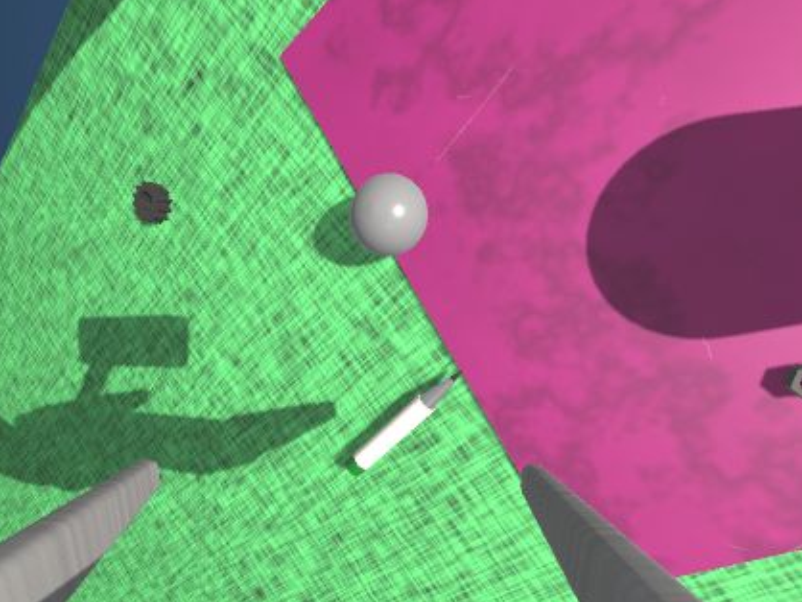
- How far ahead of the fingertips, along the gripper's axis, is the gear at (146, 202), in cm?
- About 20.4cm, forward only.
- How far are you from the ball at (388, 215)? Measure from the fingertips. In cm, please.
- The ball at (388, 215) is 12.3cm away.
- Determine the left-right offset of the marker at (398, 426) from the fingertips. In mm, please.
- Best guess: 24mm right.
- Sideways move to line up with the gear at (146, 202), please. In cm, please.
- About 15.7cm left, I think.
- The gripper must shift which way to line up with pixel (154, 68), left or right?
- Left!
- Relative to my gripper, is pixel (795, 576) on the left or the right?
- Right for pixel (795, 576).
